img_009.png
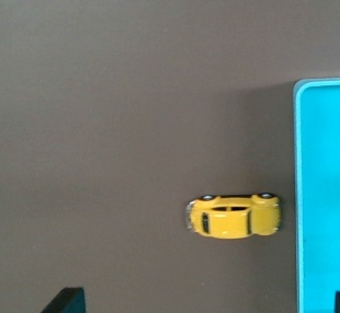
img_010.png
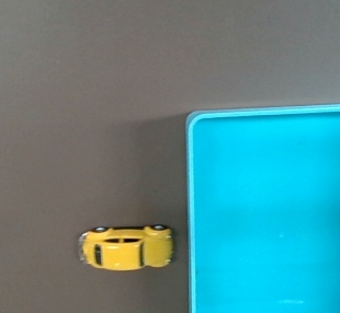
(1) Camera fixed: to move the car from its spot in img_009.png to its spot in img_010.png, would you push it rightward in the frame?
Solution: no
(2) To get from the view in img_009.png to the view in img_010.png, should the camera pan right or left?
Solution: right
